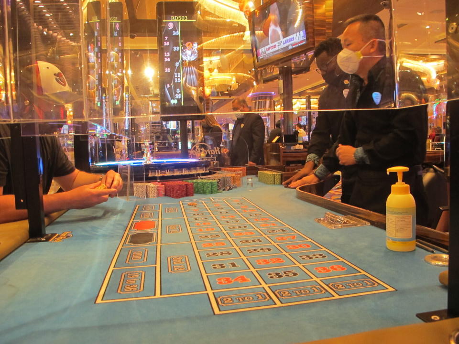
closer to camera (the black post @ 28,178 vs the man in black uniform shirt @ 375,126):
The black post.
